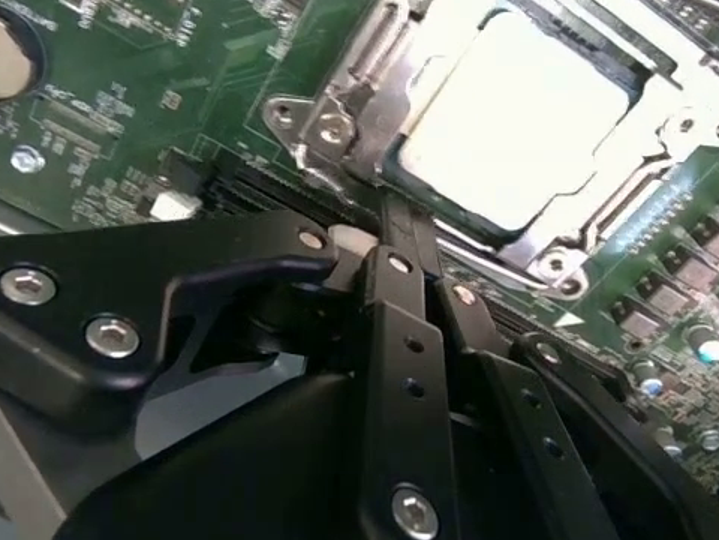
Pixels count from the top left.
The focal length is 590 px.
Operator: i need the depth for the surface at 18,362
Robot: 2.6 inches.
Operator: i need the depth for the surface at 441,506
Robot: 2.6 inches.
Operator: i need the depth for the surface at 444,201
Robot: 6.1 inches.
